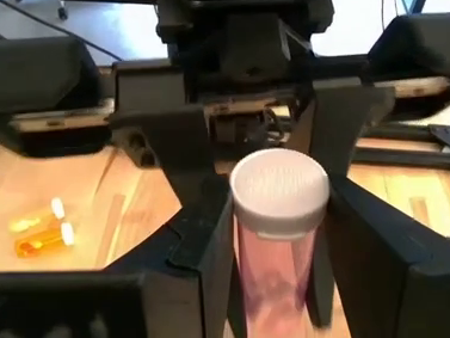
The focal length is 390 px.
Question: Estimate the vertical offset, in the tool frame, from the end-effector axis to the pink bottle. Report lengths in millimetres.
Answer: Up by 6 millimetres

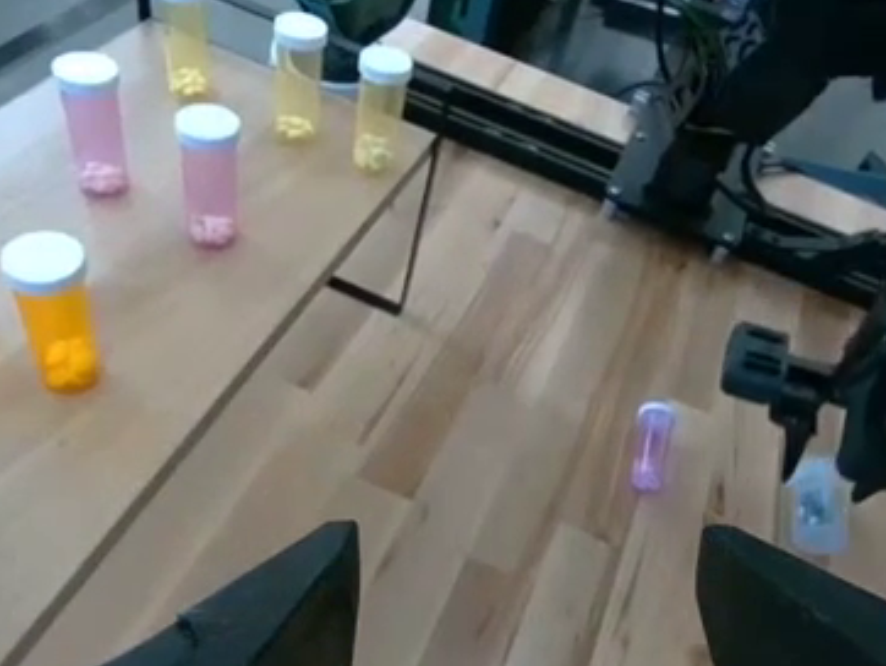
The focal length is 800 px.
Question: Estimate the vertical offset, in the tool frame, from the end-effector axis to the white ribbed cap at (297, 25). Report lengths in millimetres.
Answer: Up by 111 millimetres

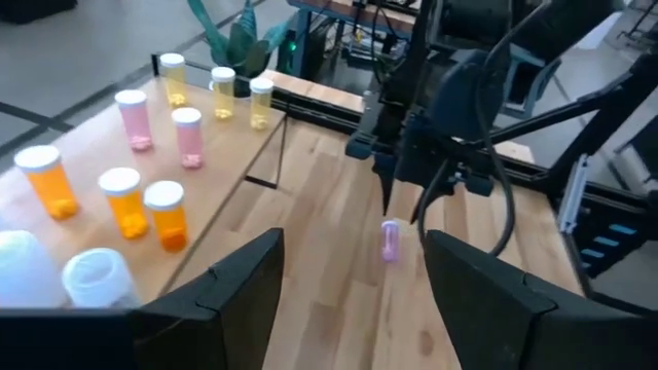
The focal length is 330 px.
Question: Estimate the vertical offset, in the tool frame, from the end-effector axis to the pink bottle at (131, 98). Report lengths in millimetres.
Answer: Up by 27 millimetres

